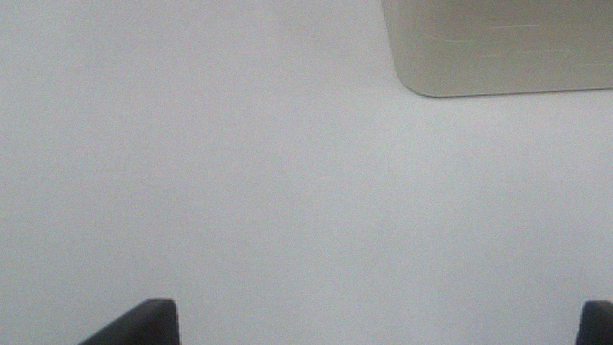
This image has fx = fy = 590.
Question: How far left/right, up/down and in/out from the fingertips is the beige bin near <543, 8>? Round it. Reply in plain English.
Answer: Measured from the fingertips in the gripper frame, the beige bin near <543, 8> lies 11 cm right, 4 cm up and 28 cm forward.

